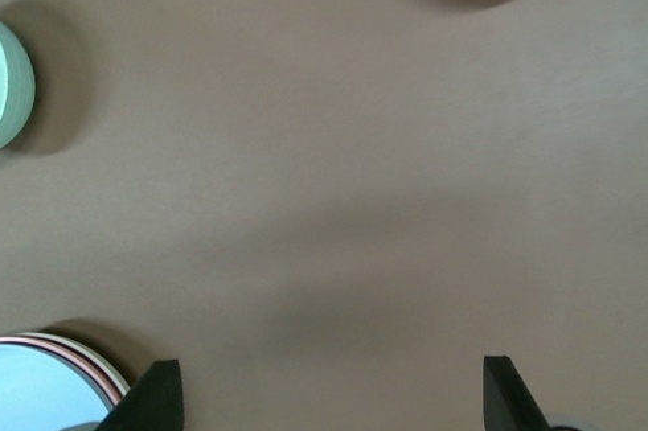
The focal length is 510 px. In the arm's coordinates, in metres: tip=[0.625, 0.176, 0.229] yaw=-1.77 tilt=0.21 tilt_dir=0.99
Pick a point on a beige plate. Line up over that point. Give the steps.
Beige plate: at (57, 339)
Going straight down, the gripper lands at: (408, 247)
Gap right in the image: about -0.287 m
Gap up in the image: about -0.075 m
Image right, in the arm's axes = (cos(yaw), sin(yaw)) = (cos(-1.77), sin(-1.77)) = (-0.198, -0.980)
Image up, in the arm's axes = (-sin(yaw), cos(yaw)) = (0.980, -0.198)
Move = gap right * image right + gap up * image up = -0.287 * (-0.198, -0.980) + (-0.075) * (0.980, -0.198) = (-0.017, 0.296) m
Goal = tip + move = (0.625, 0.176) + (-0.017, 0.296) = (0.608, 0.472) m
Length of the move = sqrt((-0.017)^2 + 0.296^2) = 0.296 m
Lined up before the move (within 0.02 m)? 0.296 >= 0.02, so no
